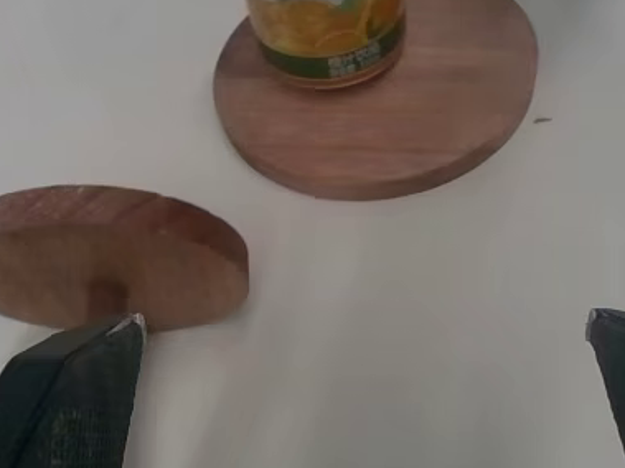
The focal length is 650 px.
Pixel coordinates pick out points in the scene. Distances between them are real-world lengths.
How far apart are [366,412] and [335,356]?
23mm

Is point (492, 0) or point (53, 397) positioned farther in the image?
point (492, 0)

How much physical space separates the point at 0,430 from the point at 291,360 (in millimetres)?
160

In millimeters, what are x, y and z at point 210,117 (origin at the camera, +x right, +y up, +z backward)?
(-46, 52, -298)

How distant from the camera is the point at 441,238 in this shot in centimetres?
23.9

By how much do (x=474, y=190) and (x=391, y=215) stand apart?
0.033 meters

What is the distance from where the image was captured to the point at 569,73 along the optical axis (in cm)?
27.3

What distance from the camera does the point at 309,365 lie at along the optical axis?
8.62 inches

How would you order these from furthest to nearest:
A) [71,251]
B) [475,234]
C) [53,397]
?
[475,234], [71,251], [53,397]

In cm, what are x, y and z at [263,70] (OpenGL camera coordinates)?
(-2.1, 7.1, -28.8)

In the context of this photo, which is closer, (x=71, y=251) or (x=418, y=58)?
(x=71, y=251)

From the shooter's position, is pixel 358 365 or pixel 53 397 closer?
pixel 53 397

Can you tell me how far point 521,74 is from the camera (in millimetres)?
262

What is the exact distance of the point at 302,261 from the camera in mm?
244

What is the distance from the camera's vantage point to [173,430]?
0.701ft

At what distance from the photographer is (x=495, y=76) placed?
26.4 centimetres

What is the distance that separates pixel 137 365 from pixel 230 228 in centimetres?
8.9

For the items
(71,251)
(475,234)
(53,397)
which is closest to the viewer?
(53,397)

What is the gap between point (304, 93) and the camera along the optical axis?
0.276m

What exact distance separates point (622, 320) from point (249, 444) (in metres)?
0.140

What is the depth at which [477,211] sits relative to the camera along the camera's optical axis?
24.3 cm

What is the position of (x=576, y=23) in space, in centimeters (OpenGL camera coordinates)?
(11.6, 9.2, -29.0)

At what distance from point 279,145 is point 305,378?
96 millimetres
